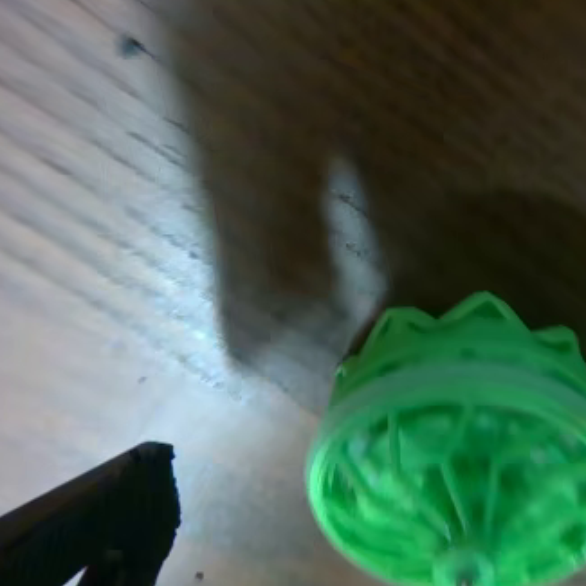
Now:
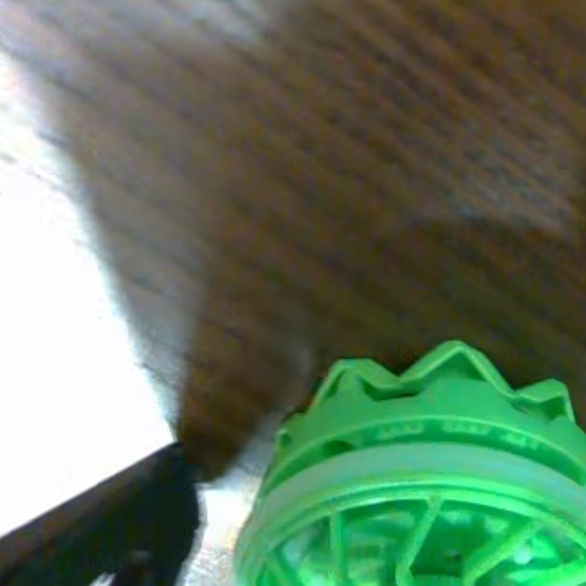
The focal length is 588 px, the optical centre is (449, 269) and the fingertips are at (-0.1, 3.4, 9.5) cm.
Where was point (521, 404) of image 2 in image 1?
[538, 342]
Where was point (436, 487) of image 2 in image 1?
[470, 389]
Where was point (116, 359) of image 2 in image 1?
[206, 306]
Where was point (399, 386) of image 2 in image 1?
[438, 325]
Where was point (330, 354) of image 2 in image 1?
[383, 306]
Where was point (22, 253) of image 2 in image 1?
[143, 214]
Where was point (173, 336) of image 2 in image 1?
[253, 286]
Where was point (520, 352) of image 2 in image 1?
[537, 304]
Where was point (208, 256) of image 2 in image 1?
[286, 216]
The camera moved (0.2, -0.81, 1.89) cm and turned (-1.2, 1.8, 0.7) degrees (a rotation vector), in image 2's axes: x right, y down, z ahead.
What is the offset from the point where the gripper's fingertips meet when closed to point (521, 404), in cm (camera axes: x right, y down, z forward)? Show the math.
Match in image 1: (538, 342)
Lens distortion: small
With the camera's turn undone = (538, 342) rotated by (1.2, -1.8, -0.7) degrees = (520, 328)
Disparity in y = 328 - 404 = -76 px
Pixels from centre = 328 - 269 = 59 px
Depth = (focal length * move down - pixels from centre * move ahead) / disparity = (588 * (-0.81) - 59 * 1.89) / (-76) = (-476.28 - 111.51) / (-76) = -587.79 / (-76) = 7.7 cm
Right of the camera = (x - centre x) * depth / focal length = (521 - 449) * 7.7 / 588 = 0.9 cm
Down from the camera = (y - centre y) * depth / focal length = (404 - 269) * 7.7 / 588 = 1.8 cm
From the fingertips = (right, down, depth) - fingertips = (0.9, 1.8, 7.7) - (-0.1, 3.4, 9.5) = (1.0, -1.6, -1.8) cm
Is that point where the fingertips would close? no
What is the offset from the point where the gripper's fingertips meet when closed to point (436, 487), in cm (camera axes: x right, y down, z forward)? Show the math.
Match in image 1: (470, 389)
Lens distortion: small
With the camera's turn undone = (470, 389) rotated by (1.2, -1.8, -0.7) degrees = (453, 376)
Disparity in y = 376 - 487 = -111 px
Pixels from centre = 376 - 269 = 107 px
Depth = (focal length * move down - pixels from centre * move ahead) / disparity = (588 * (-0.81) - 107 * 1.89) / (-111) = (-476.28 - 202.23) / (-111) = -678.51 / (-111) = 6.1 cm
Right of the camera = (x - centre x) * depth / focal length = (436 - 449) * 6.1 / 588 = -0.1 cm
Down from the camera = (y - centre y) * depth / focal length = (487 - 269) * 6.1 / 588 = 2.3 cm
From the fingertips = (right, down, depth) - fingertips = (-0.1, 2.3, 6.1) - (-0.1, 3.4, 9.5) = (0.0, -1.1, -3.4) cm
Is that point where the fingertips would close? no
